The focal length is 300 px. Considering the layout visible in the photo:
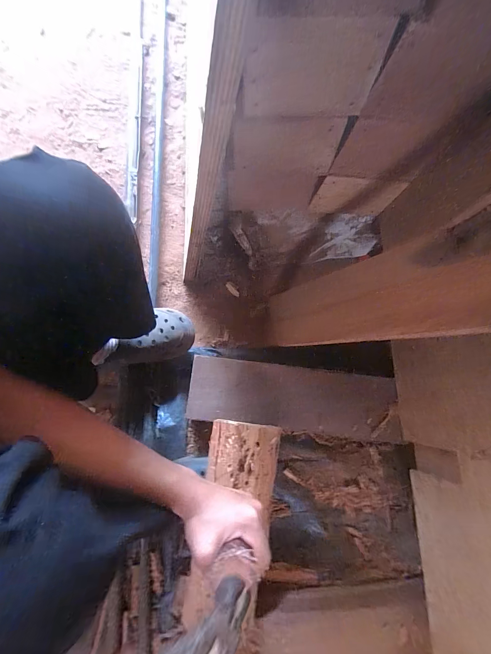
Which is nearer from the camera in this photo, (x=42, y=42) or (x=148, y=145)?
(x=148, y=145)

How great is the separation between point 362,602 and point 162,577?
13.25 inches

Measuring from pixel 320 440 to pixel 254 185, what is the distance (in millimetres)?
493

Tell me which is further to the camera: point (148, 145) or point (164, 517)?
point (148, 145)

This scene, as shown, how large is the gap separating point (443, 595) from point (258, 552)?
40.3cm

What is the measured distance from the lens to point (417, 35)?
311mm

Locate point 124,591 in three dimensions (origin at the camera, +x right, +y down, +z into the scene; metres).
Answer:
(-0.206, 0.450, 0.503)

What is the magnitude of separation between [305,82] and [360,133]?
11.3 centimetres

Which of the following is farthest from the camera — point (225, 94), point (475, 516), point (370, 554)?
point (370, 554)

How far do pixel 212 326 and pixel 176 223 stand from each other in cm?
27.0

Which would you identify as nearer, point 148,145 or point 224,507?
point 224,507

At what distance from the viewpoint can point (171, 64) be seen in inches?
34.13

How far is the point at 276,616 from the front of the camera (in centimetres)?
47.5

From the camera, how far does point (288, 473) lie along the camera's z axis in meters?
0.566

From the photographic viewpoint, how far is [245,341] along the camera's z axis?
25.49 inches

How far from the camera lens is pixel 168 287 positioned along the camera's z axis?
67.7cm

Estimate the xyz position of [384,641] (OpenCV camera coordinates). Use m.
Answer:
(0.218, 0.493, 0.464)

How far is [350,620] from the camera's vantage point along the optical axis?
0.470 metres

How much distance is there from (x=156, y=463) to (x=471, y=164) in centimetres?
63.8

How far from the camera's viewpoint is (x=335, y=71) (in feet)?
1.094

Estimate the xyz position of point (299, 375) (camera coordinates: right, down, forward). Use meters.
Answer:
(0.097, 0.087, 0.536)

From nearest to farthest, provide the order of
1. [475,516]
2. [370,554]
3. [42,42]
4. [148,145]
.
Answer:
[475,516] < [370,554] < [148,145] < [42,42]

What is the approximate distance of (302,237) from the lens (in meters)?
0.657
